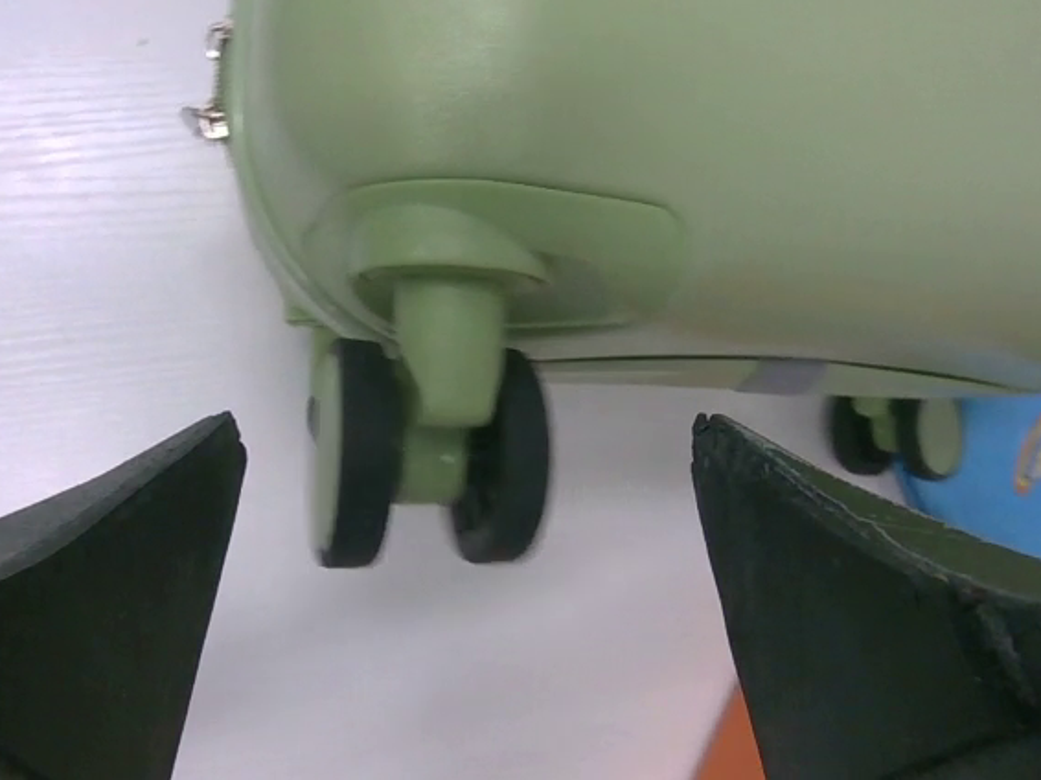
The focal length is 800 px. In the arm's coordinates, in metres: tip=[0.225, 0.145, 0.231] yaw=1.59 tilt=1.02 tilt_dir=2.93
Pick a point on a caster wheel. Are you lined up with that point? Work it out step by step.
Caster wheel: pixel (495, 514)
Going straight down, the gripper lands at: (432, 429)
Offset right in the picture ≈ 0.016 m
Offset up in the picture ≈ -0.018 m
Picture right, in the arm's axes = (cos(yaw), sin(yaw)) = (cos(1.59), sin(1.59)) = (-0.019, 1.000)
Picture up, in the arm's axes = (-sin(yaw), cos(yaw)) = (-1.000, -0.019)
Move = offset right × picture right + offset up × picture up = 0.016 × (-0.019, 1.000) + (-0.018) × (-1.000, -0.019) = (0.018, 0.016) m
New position = tip + move = (0.225, 0.145) + (0.018, 0.016) = (0.243, 0.161) m
Distance to move = √(0.018² + 0.016²) = 0.024 m
Lined up (within 0.02 m)? 0.024 ≥ 0.02, so no
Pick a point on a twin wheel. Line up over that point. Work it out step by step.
Twin wheel: pixel (392, 462)
Going straight down, the gripper lands at: (432, 429)
Offset right in the picture ≈ -0.008 m
Offset up in the picture ≈ -0.007 m
Picture right, in the arm's axes = (cos(yaw), sin(yaw)) = (cos(1.59), sin(1.59)) = (-0.019, 1.000)
Picture up, in the arm's axes = (-sin(yaw), cos(yaw)) = (-1.000, -0.019)
Move = offset right × picture right + offset up × picture up = -0.008 × (-0.019, 1.000) + (-0.007) × (-1.000, -0.019) = (0.007, -0.008) m
New position = tip + move = (0.225, 0.145) + (0.007, -0.008) = (0.232, 0.137) m
Distance to move = √(0.007² + (-0.008)²) = 0.011 m
Lined up to begin with (within 0.02 m)? 0.011 < 0.02, so yes
